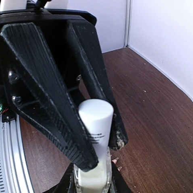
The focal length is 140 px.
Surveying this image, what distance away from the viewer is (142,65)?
0.69 metres

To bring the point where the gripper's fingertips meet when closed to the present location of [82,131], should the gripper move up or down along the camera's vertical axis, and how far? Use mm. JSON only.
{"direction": "up", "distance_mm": 39}

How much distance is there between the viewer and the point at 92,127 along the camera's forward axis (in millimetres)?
57

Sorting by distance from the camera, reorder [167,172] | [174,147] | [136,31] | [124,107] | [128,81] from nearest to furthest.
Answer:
[167,172] < [174,147] < [124,107] < [128,81] < [136,31]

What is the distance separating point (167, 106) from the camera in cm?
50.6

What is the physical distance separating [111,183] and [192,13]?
0.63m

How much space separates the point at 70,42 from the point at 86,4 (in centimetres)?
66.8

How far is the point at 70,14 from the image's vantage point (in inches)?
3.63

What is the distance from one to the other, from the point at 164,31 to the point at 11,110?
2.585ft

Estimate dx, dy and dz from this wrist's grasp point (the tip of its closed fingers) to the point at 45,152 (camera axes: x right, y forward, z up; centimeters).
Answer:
(-15.7, 30.0, -12.6)

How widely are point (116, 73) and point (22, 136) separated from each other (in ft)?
1.61

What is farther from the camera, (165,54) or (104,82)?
(165,54)

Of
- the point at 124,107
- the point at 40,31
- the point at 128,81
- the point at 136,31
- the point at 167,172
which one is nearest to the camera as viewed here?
the point at 40,31

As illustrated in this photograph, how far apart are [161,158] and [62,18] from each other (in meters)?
0.44

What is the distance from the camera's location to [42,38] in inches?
2.29

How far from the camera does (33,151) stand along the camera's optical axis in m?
0.39

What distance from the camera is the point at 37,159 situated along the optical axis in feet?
1.23

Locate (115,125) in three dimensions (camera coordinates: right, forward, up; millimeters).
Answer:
(10, 68, -15)

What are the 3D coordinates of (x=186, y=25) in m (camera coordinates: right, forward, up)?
(0.388, 0.439, 0.298)

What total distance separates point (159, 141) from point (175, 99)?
226 mm

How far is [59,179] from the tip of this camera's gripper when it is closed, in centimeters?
32.4

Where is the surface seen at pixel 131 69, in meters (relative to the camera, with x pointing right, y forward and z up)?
(0.174, 0.666, 0.134)

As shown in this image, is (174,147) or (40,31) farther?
(174,147)

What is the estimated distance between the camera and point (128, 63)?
70.5 centimetres

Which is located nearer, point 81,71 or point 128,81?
point 81,71

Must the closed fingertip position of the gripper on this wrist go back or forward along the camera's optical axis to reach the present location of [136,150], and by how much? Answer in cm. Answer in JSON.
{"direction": "forward", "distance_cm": 30.1}

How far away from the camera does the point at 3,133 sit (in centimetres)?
42.7
